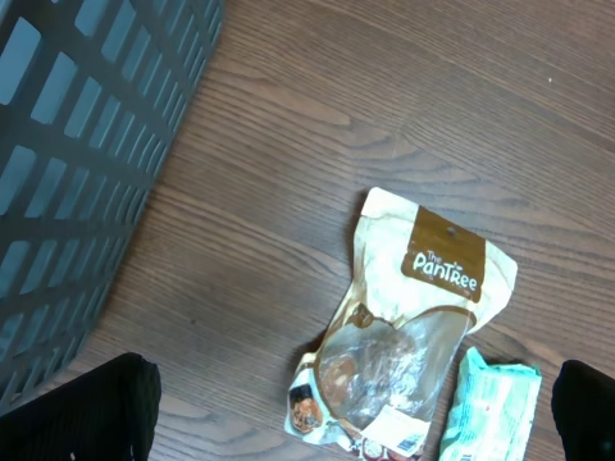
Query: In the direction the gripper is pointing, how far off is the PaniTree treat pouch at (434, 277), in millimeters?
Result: 210mm
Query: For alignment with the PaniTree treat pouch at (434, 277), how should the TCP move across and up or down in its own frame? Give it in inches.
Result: 2.5in to the right, then 4.2in down
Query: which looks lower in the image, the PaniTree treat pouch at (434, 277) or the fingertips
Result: the fingertips
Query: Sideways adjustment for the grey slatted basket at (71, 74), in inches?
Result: 4.4in to the left
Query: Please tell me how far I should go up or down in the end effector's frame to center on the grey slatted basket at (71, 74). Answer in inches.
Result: 2.2in up
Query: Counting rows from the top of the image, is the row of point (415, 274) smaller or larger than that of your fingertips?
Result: smaller
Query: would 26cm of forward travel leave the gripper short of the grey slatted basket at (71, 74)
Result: no
